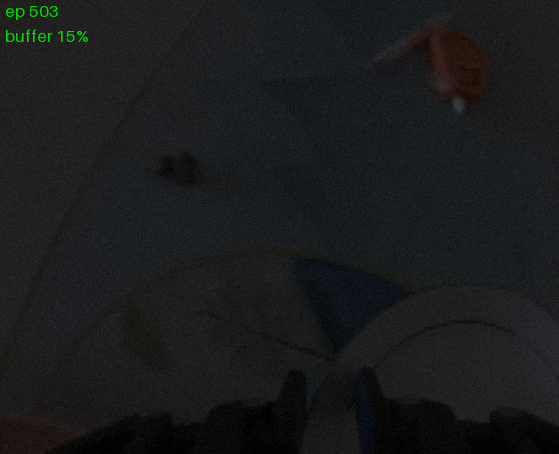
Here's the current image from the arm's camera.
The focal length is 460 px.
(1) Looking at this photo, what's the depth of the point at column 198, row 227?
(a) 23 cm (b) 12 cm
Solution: a
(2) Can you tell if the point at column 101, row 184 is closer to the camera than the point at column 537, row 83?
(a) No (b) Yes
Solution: b
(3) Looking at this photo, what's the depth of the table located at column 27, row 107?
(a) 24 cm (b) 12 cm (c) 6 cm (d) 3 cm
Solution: a
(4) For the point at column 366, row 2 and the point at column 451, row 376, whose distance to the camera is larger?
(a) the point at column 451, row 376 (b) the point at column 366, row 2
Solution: b
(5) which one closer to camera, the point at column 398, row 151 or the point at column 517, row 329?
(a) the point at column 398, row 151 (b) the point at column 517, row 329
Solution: b
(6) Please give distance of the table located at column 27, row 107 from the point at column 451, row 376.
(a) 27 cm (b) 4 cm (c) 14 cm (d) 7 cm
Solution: a
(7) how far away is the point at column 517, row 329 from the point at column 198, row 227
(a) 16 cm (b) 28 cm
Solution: a
